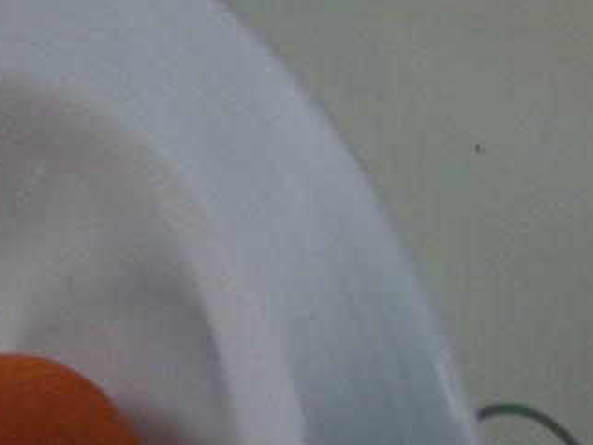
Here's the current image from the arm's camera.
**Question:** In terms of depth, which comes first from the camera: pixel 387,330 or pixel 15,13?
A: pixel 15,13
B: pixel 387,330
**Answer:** B

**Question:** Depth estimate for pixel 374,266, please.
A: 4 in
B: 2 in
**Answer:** A

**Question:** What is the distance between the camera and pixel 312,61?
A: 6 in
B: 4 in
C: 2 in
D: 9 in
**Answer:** D

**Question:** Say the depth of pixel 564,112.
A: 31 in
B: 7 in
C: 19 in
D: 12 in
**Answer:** B

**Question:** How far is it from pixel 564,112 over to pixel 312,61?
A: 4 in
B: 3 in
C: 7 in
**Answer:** B

